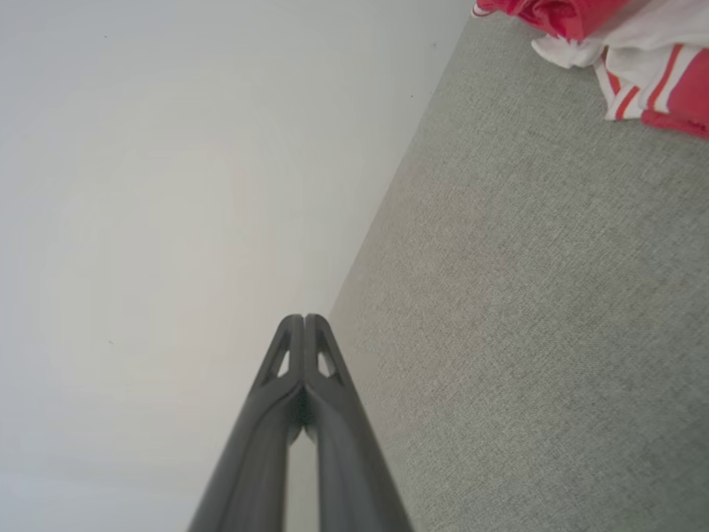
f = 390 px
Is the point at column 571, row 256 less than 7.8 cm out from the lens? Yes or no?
No
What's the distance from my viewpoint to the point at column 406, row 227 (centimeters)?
33.4
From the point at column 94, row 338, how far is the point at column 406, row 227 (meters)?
0.610
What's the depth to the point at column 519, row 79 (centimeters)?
24.7
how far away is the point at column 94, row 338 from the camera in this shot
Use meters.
0.642
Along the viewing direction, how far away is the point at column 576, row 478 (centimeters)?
16.1
